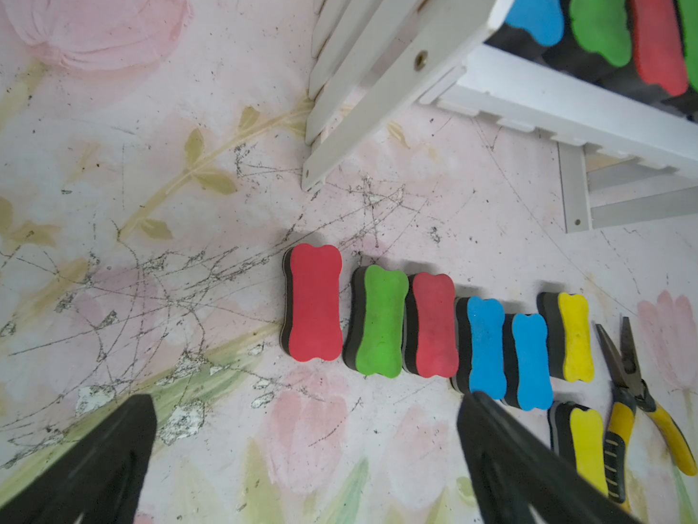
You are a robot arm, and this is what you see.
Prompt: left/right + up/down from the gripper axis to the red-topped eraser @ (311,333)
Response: right 0.3 cm; down 6.4 cm

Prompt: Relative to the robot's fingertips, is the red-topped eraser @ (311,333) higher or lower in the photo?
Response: higher

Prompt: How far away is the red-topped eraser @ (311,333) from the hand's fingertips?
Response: 11.6 cm

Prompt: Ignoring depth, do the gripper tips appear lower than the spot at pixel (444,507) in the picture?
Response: no

